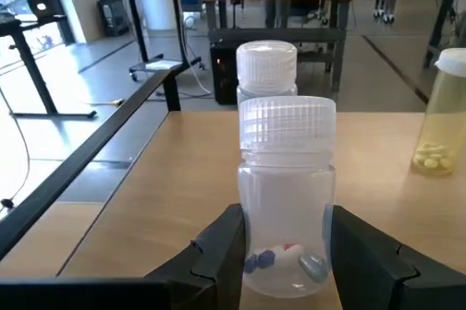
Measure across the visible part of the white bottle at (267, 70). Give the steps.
Real size ≈ 3.1 cm
Edges: (237, 71), (296, 70)
Size in the image = √((296 − 237)² + (71 − 70)²) = 59 px
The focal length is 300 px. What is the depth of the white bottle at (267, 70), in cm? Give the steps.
Depth = focal length × real size / size in the image = 300 × 3.1 / 59 = 15.8 cm
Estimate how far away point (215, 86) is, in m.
2.59
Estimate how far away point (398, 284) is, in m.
0.06
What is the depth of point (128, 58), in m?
3.77
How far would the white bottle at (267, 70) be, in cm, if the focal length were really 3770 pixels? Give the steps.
Depth = focal length × real size / size in the image = 3770 × 3.1 / 59 = 198.1 cm
